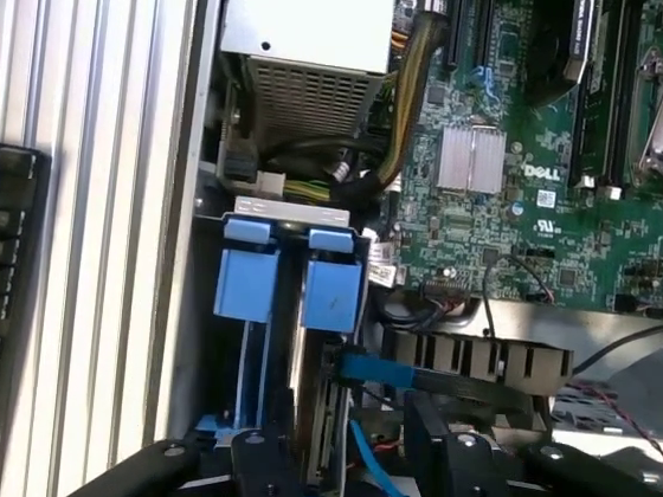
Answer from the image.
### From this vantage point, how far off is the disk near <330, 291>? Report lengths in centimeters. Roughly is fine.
18 cm.

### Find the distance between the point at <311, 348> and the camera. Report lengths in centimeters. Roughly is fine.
19 cm.

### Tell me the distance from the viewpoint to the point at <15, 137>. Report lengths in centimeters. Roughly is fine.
32 cm.

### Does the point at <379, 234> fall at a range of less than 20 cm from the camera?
No.

